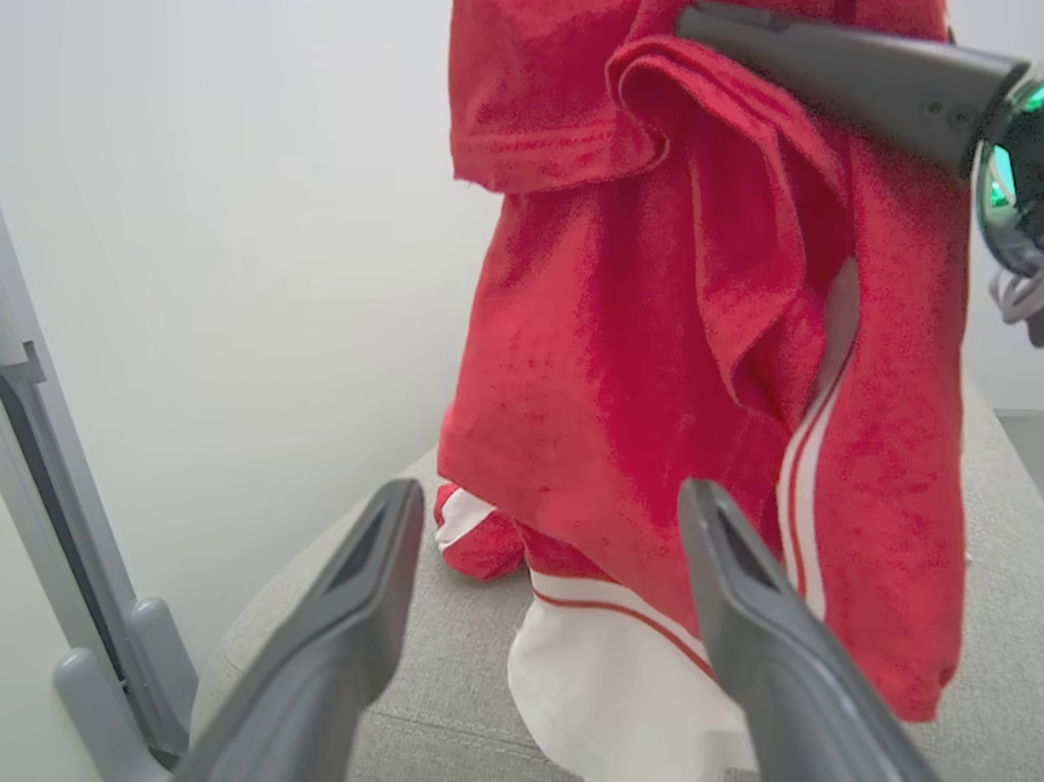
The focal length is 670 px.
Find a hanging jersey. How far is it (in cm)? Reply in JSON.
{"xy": [654, 322], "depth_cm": 20.2}
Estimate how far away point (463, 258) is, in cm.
119.2
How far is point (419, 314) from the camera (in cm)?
107.8
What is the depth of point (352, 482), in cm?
94.3
